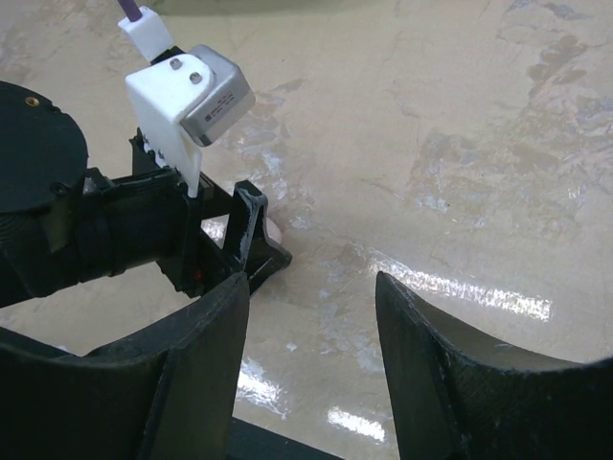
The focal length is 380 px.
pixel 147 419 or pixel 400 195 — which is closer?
pixel 147 419

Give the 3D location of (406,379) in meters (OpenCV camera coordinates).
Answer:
(0.024, 0.038, 0.098)

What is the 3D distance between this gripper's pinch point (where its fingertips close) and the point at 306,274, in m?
0.20

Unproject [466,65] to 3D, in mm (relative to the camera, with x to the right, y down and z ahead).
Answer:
(149, -166, 365)

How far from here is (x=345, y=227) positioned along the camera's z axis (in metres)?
0.35

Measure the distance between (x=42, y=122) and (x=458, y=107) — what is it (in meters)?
0.33

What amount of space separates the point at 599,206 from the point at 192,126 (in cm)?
31.8

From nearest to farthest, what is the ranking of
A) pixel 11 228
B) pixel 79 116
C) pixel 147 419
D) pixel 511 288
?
1. pixel 147 419
2. pixel 11 228
3. pixel 511 288
4. pixel 79 116

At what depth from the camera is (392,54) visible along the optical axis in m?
0.39

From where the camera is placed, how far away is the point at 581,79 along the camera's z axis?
1.104 ft

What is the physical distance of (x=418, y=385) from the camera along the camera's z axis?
8.7 centimetres

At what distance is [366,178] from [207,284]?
0.18 m

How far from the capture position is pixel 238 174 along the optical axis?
0.39 m

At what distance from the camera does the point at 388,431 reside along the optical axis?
297 millimetres

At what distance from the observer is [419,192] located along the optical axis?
34.2cm

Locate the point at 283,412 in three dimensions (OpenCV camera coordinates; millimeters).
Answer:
(-26, 150, 318)

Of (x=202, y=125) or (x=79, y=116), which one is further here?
(x=79, y=116)

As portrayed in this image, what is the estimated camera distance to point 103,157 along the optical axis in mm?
435

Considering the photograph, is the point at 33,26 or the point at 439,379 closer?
the point at 439,379

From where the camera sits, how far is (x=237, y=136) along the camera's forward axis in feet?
1.32

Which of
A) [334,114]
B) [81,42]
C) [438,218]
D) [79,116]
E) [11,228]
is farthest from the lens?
[81,42]

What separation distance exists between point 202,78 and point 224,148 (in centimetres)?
21.9

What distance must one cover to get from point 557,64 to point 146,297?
0.45 m

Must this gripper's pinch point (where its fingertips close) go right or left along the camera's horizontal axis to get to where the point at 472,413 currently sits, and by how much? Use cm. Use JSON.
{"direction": "right", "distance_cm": 2.6}

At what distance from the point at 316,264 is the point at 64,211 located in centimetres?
22.8

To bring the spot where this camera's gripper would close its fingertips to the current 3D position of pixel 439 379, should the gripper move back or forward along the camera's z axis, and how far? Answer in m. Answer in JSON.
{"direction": "back", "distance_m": 0.077}

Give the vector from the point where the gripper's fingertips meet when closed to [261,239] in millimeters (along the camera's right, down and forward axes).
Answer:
(-35, -16, 113)
